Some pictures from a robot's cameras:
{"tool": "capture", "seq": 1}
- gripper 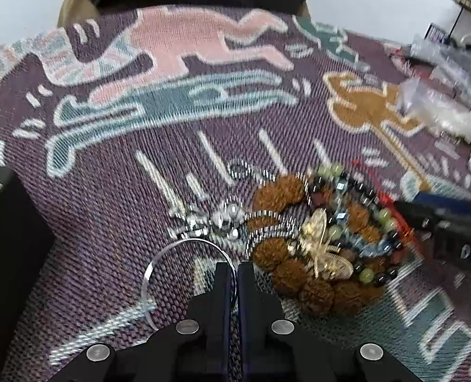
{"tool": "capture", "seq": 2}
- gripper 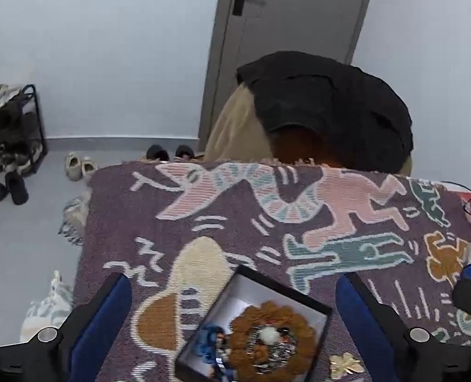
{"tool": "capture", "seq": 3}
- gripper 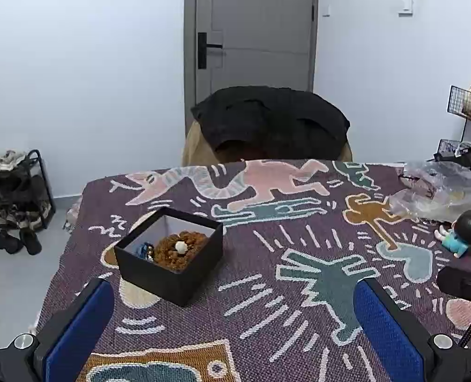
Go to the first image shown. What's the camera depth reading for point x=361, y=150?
0.239 metres
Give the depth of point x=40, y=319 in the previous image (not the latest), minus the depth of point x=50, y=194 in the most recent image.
-1.314 metres
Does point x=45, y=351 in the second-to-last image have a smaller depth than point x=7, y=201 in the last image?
Yes
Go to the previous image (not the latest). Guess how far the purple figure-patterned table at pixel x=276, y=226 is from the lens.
0.404 metres
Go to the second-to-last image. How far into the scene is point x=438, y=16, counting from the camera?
0.897 metres
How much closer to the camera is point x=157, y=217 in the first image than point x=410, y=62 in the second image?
0.979 metres
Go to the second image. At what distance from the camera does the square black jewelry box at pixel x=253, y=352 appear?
0.228 metres
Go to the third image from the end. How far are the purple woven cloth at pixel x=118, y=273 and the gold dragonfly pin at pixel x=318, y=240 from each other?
0.110 metres
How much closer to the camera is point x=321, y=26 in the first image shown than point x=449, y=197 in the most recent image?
0.075 metres
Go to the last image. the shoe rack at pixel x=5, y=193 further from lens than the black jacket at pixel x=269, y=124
Yes
